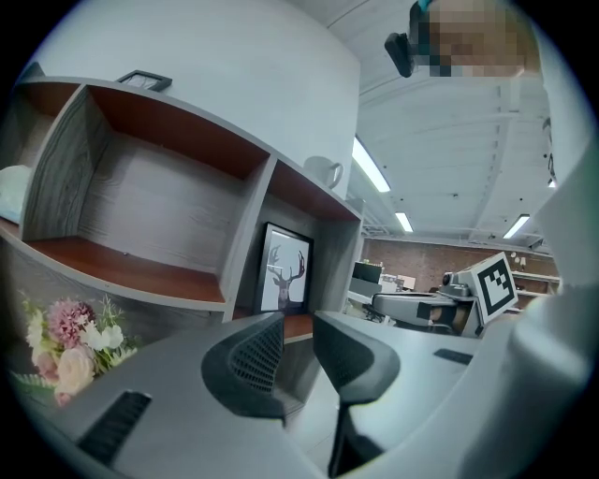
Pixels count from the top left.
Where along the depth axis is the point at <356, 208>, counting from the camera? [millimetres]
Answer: 350 millimetres
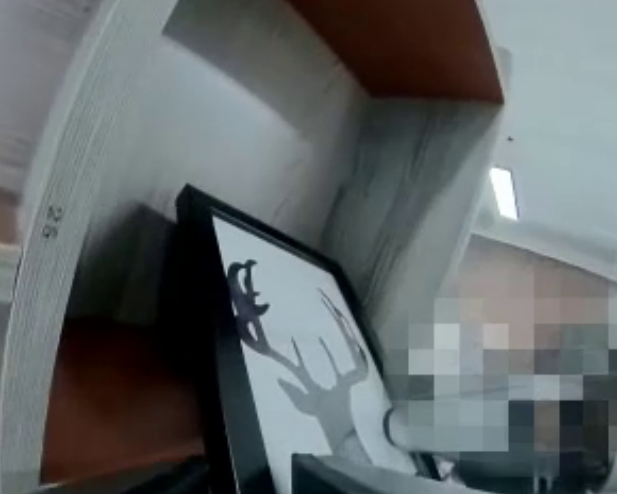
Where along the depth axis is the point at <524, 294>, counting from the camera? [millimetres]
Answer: 4473 millimetres
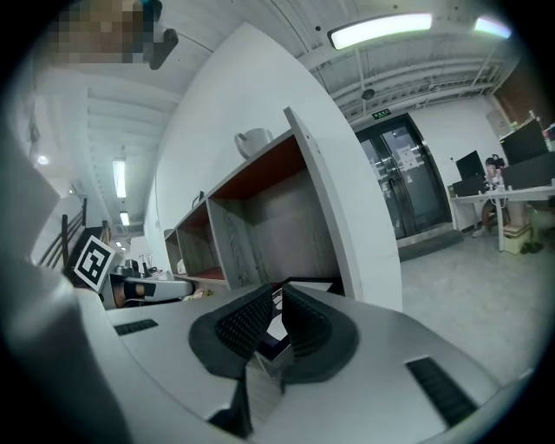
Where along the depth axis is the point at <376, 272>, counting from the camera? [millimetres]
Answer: 224 millimetres
